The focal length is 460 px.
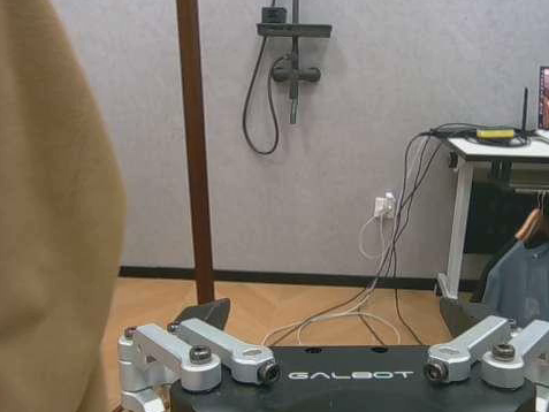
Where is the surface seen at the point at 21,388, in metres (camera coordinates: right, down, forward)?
(-0.258, 0.187, 0.485)

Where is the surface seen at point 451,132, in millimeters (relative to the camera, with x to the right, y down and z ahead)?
(626, -258, 1545)

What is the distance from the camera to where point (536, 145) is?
54.99 inches

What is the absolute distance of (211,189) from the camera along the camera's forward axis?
1978mm

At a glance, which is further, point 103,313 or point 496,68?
point 496,68

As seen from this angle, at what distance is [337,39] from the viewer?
173.2cm

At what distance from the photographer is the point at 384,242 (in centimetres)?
195.4

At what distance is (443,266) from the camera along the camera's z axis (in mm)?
1945

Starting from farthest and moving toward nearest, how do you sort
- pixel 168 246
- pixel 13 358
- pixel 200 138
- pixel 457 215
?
pixel 168 246 → pixel 457 215 → pixel 200 138 → pixel 13 358

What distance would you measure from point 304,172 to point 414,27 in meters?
0.715

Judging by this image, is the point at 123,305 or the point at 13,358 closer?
the point at 13,358

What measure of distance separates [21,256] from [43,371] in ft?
0.415

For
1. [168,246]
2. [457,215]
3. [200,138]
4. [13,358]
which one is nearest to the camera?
[13,358]

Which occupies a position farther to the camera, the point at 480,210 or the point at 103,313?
the point at 480,210

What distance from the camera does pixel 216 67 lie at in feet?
5.995

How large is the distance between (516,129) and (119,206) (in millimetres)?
1519

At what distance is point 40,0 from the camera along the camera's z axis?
0.472m

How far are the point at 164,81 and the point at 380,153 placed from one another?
93.1cm

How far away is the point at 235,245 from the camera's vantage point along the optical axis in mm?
2055

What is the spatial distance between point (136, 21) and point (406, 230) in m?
1.396

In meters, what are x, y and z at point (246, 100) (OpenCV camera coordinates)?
(-0.108, -0.428, 1.850)

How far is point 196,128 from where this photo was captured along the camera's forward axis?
3.663ft

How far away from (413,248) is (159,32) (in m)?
1.377
